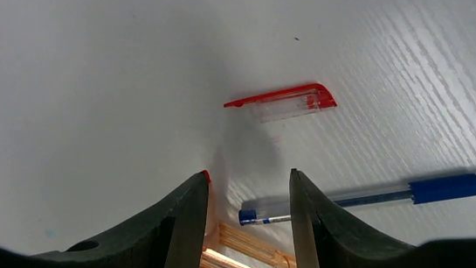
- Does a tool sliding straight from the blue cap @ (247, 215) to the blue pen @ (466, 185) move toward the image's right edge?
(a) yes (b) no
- a
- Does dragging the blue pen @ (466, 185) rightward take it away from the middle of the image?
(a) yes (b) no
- a
